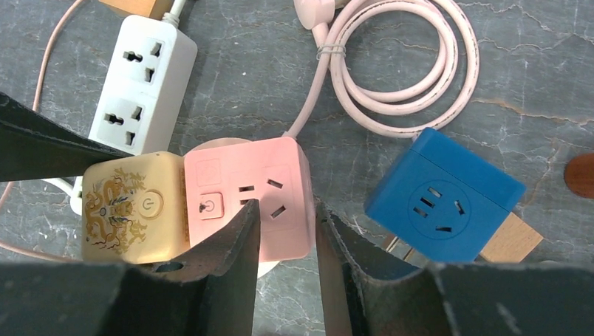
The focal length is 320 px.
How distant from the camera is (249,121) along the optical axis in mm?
250

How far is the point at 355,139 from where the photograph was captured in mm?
234

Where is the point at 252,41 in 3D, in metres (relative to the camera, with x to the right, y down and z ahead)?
(-0.035, -0.100, 0.252)

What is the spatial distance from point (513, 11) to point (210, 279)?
262 millimetres

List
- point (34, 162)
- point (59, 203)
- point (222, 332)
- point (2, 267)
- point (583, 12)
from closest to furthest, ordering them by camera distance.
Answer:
point (2, 267), point (222, 332), point (34, 162), point (583, 12), point (59, 203)

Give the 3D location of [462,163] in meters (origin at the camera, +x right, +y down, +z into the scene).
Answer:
(0.086, -0.002, 0.167)

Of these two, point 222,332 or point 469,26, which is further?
point 469,26

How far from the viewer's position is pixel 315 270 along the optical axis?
236 millimetres

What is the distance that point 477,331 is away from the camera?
31 mm

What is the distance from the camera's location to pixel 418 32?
0.229 meters

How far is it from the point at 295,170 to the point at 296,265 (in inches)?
4.42

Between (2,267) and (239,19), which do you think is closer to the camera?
(2,267)

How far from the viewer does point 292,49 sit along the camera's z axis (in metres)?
0.245

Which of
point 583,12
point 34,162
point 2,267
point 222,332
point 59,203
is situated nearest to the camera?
point 2,267

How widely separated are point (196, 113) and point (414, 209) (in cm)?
18.2

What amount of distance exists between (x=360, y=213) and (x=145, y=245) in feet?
0.470

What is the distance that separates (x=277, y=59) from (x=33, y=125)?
16.2 cm

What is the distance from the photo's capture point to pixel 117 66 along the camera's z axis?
0.238 metres

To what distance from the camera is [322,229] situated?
0.364ft

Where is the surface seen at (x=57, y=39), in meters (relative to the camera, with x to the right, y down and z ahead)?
(-0.219, -0.117, 0.286)

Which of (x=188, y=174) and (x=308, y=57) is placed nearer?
(x=188, y=174)

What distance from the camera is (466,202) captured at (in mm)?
165

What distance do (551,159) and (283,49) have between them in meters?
0.201
